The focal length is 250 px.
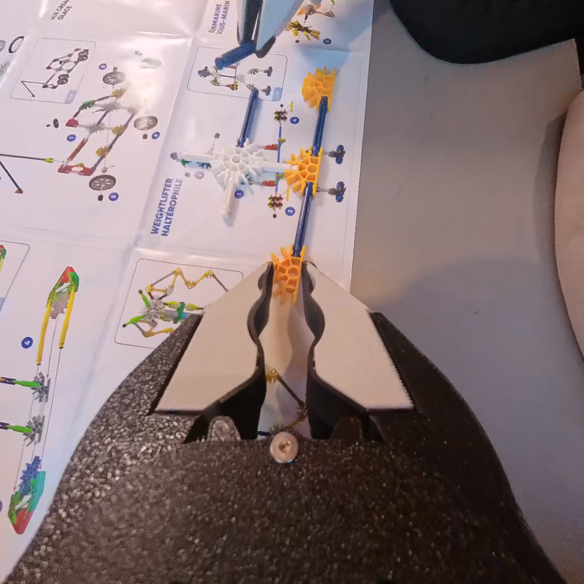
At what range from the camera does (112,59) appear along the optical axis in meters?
0.203

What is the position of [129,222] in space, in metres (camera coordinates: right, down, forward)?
(-0.112, -0.048, 0.168)

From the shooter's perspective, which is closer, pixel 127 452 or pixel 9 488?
pixel 127 452

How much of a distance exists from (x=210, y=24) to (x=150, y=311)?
0.818ft

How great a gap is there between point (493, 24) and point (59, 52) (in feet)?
1.130

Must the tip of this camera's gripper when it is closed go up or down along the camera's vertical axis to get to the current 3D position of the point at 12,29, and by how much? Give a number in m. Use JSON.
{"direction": "up", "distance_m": 0.213}

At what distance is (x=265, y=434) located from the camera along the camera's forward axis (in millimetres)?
136

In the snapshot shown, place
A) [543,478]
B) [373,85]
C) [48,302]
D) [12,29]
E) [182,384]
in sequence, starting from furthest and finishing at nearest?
[12,29], [373,85], [48,302], [543,478], [182,384]

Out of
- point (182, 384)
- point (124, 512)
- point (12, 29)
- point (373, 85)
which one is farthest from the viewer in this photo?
point (12, 29)

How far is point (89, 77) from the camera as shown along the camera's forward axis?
0.199 metres

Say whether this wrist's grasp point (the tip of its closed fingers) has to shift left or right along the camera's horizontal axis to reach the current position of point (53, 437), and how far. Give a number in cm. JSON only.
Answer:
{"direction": "left", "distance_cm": 13.3}

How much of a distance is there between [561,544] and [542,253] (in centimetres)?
15.5

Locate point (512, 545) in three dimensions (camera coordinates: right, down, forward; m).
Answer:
(0.038, 0.044, 0.043)

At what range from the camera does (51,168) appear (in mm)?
179

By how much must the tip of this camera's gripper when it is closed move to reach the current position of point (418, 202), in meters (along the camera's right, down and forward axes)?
(0.086, -0.047, 0.015)

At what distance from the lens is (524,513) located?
0.124 meters

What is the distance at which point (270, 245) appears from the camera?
16.3cm

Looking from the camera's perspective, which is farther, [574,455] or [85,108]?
[85,108]

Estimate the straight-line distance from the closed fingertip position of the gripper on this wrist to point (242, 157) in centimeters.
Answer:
9.0

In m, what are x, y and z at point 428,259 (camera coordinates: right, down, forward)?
(0.088, -0.021, 0.158)

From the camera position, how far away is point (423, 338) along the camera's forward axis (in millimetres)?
146

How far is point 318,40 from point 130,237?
22.1 cm

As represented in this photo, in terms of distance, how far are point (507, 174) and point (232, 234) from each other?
0.195 m

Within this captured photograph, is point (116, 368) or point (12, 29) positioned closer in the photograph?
point (116, 368)

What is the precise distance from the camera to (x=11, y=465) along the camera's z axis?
13.4 centimetres

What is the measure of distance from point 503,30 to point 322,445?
30.0 centimetres

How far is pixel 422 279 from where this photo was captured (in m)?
0.155
